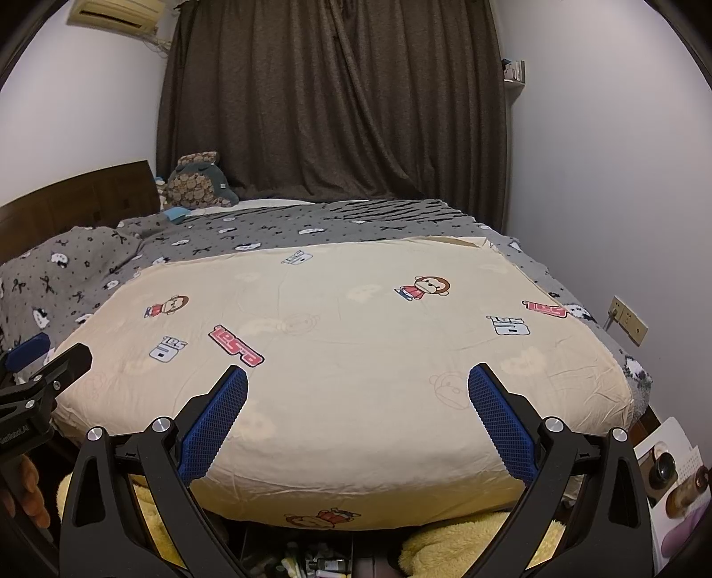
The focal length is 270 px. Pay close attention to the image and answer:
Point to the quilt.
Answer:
(356, 355)

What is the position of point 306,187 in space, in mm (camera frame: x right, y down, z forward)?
(-316, -686, 1686)

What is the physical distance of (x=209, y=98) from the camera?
1.405 meters

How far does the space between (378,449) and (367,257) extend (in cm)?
52.0

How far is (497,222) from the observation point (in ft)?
5.902

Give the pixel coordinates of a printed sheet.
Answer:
(688, 464)

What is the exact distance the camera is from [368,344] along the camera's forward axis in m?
0.412

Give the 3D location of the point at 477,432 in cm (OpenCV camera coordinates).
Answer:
(13.9, 15.9, 26.0)

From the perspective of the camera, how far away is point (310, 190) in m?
1.677

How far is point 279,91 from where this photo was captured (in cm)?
139.6

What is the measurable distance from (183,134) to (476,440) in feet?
7.663

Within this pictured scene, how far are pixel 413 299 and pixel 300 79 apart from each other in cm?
166.0

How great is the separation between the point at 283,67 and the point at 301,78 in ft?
0.590

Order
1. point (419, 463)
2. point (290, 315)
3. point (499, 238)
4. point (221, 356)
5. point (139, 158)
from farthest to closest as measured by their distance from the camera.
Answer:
1. point (139, 158)
2. point (499, 238)
3. point (290, 315)
4. point (221, 356)
5. point (419, 463)

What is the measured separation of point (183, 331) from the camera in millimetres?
450

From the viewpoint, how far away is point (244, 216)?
4.360ft

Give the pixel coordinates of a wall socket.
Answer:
(629, 320)

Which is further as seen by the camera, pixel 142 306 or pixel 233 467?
pixel 142 306

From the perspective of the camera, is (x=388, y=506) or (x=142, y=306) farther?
(x=142, y=306)

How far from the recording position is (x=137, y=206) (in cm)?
126.9
